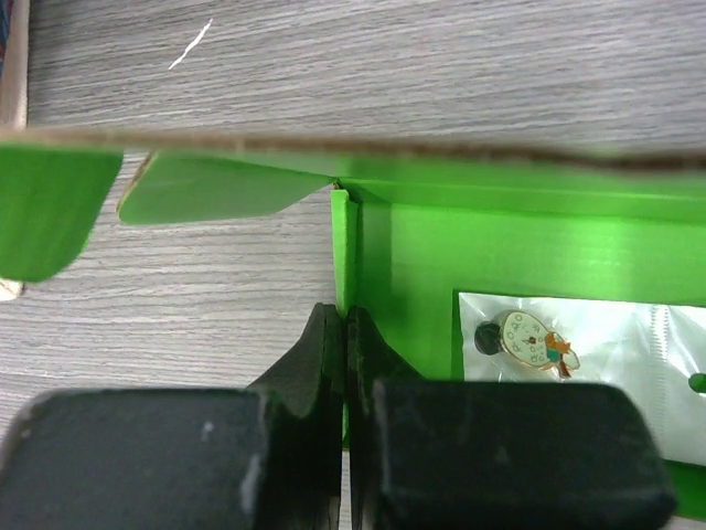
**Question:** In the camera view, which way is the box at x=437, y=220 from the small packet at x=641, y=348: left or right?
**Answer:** left

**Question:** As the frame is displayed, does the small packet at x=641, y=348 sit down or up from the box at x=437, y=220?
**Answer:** down

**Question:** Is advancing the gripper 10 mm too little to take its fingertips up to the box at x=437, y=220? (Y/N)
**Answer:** Y.

